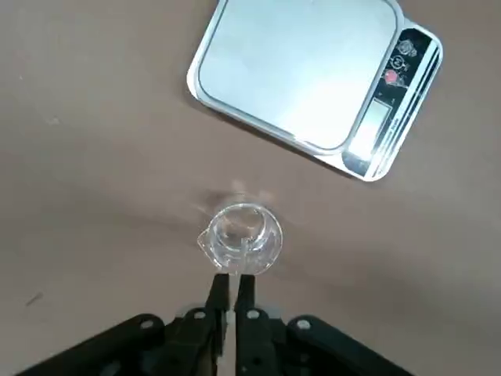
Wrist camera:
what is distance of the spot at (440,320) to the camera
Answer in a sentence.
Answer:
The spot at (440,320) sits 33.5 cm from the camera.
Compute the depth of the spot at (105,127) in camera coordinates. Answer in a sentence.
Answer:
Measured from the camera, the spot at (105,127) is 27.9 cm away.
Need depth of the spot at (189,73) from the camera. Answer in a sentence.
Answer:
The spot at (189,73) sits 25.7 cm from the camera.
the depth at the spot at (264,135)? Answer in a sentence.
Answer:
Measured from the camera, the spot at (264,135) is 29.2 cm away.
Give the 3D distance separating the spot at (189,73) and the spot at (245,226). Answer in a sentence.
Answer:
The 3D distance between the spot at (189,73) and the spot at (245,226) comes to 14.6 cm.
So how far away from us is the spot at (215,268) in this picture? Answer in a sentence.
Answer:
The camera sees the spot at (215,268) at a depth of 30.6 cm.
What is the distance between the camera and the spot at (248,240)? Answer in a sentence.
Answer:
The image puts the spot at (248,240) at a depth of 28.8 cm.
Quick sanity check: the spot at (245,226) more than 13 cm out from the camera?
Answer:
Yes
